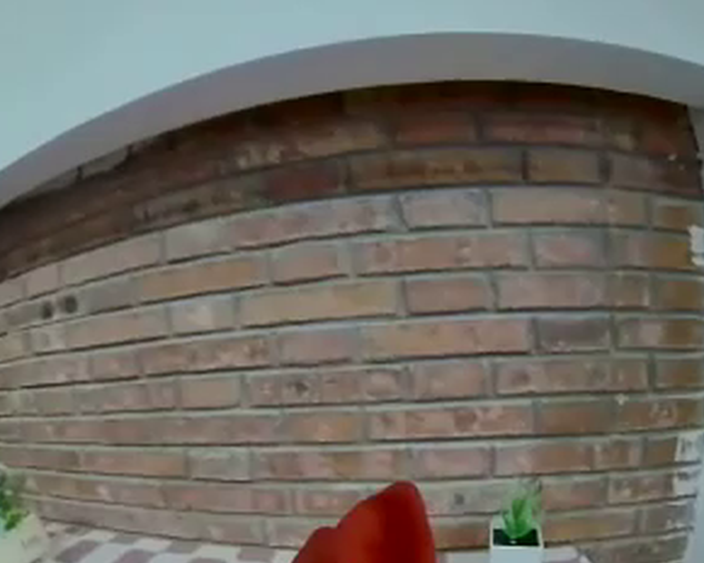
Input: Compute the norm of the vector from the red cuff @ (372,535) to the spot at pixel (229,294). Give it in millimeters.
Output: 486 mm.
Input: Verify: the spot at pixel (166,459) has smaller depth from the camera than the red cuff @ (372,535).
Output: No.
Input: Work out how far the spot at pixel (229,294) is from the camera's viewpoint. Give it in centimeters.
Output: 54.2 cm.
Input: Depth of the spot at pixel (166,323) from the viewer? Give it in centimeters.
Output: 55.4 cm.
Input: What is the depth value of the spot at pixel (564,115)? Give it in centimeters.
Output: 49.9 cm.
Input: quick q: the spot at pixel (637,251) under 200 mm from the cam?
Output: No.
